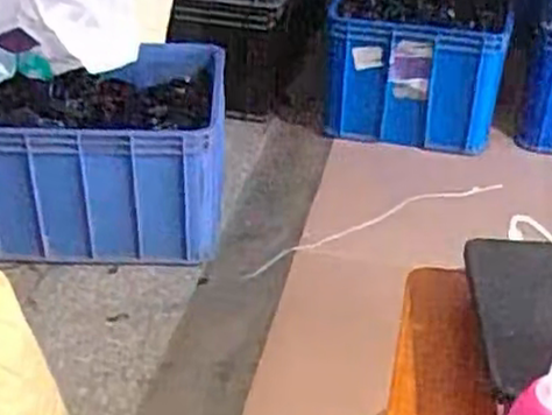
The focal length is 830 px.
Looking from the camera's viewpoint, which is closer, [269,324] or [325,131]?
[269,324]

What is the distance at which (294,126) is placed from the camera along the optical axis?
236.8 cm

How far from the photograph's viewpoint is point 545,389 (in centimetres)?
35.5

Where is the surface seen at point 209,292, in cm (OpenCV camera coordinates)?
(-14.2, 18.0, 176.8)

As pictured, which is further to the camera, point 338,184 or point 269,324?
point 338,184

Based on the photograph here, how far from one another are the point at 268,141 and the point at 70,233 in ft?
2.613

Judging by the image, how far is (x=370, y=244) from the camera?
1.850 meters

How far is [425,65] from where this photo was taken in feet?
6.795

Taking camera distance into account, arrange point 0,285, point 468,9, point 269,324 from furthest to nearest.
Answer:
point 468,9 → point 269,324 → point 0,285

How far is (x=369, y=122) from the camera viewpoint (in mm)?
2282

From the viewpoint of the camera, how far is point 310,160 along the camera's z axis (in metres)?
2.258

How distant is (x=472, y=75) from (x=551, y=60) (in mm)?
200

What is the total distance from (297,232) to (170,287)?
11.75 inches

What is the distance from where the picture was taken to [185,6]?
2364 millimetres

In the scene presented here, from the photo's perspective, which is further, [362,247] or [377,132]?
[377,132]

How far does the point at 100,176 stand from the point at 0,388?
96.6cm

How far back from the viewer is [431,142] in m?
2.258

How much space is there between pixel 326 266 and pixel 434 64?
615 millimetres

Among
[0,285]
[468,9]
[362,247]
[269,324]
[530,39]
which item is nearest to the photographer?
[0,285]

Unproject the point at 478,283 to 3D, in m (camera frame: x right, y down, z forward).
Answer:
(0.144, 0.055, 0.596)

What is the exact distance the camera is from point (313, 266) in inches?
69.24

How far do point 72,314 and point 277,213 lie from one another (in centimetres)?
51.6

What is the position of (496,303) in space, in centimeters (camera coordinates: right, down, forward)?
(15.5, 6.8, 58.6)
